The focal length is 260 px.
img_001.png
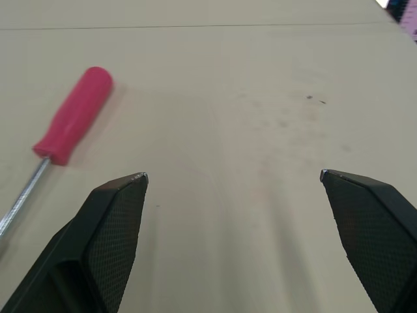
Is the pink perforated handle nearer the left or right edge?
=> Left
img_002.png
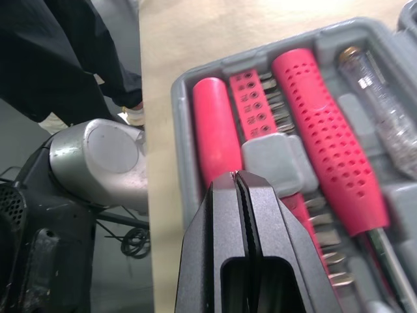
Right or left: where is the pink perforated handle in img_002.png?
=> Right
